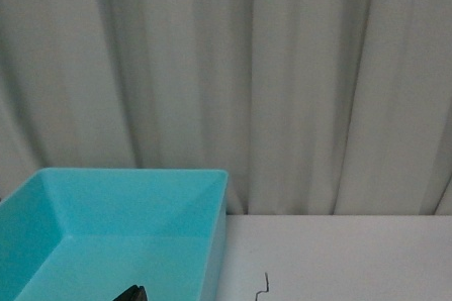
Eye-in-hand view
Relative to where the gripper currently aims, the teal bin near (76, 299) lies 22.3 cm left and 24.8 cm down.
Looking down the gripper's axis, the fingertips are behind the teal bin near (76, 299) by 25.9 cm.
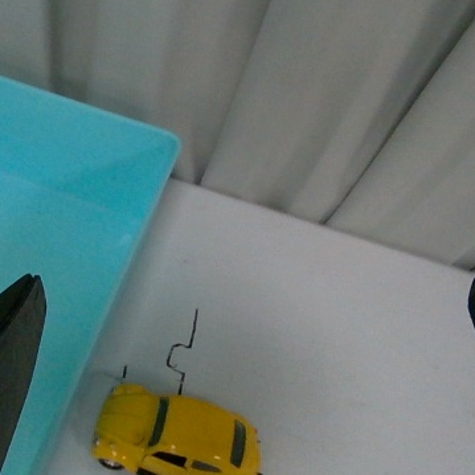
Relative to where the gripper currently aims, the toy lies 2.2 cm left and 22.3 cm down.
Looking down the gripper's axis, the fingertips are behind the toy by 11.0 cm.
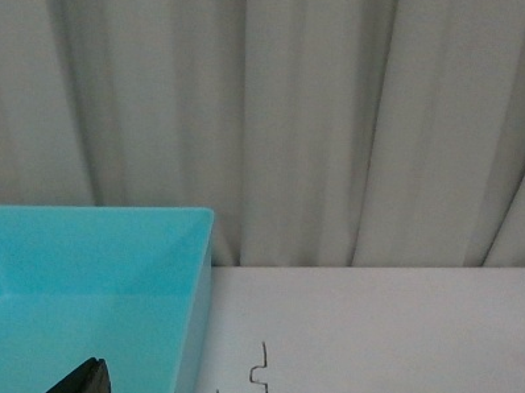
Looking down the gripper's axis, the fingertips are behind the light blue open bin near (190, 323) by 22.7 cm.
